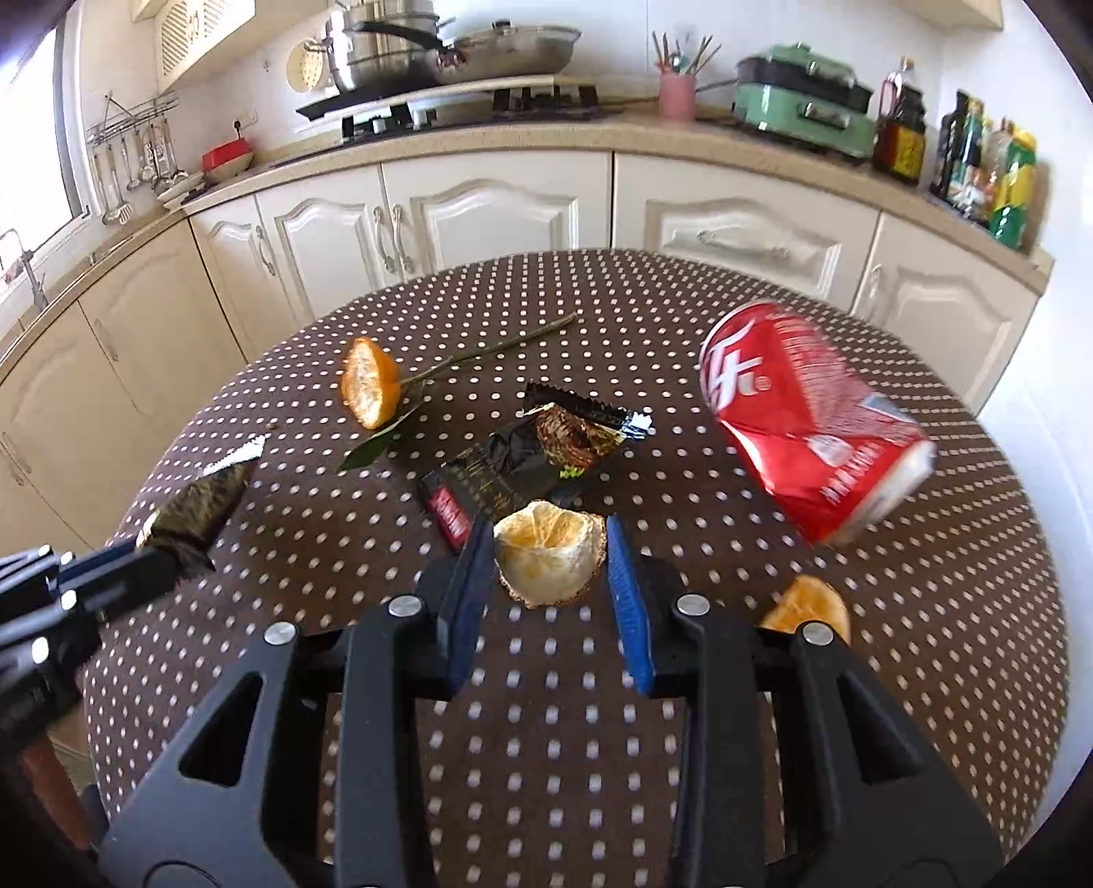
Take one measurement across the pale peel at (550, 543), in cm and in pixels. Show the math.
Real size ~ 3.0 cm
Endpoints: (545, 501), (559, 604)
Apparent size = sqrt((559 - 545)**2 + (604 - 501)**2) = 104 px
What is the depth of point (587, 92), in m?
0.66
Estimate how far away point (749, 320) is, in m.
0.16
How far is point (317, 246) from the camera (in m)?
0.77
